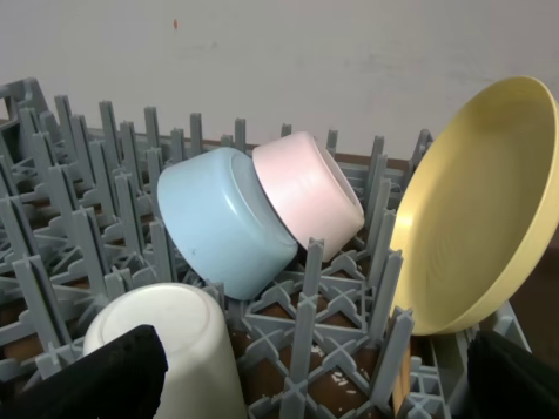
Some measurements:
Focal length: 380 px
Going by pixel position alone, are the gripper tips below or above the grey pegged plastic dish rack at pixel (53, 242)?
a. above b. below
b
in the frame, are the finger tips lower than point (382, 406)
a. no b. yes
a
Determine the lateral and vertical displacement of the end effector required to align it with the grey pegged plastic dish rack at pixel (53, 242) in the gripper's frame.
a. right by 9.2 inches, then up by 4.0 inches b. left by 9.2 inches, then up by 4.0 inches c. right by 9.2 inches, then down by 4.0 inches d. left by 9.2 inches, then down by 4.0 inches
d
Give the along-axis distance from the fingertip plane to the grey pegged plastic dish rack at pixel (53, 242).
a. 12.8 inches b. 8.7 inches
b
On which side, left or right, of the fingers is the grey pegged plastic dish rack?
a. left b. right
a
